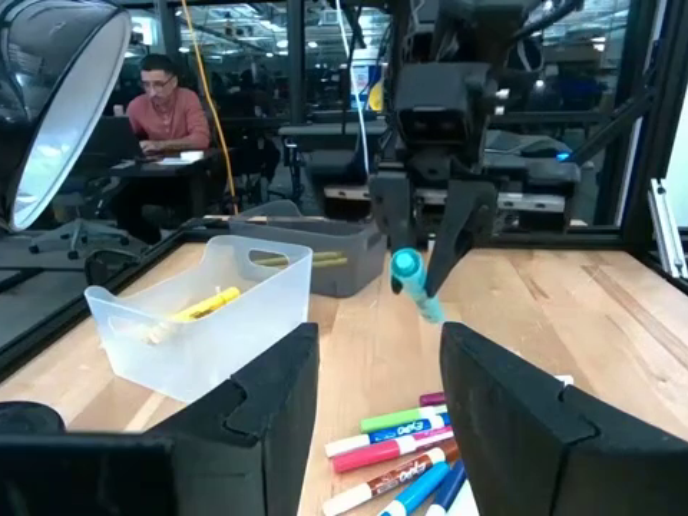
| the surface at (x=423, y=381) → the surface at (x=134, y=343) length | 25.3 cm |
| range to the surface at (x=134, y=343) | 38.7 cm |
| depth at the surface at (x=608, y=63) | 316.3 cm |
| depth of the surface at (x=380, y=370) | 43.1 cm |
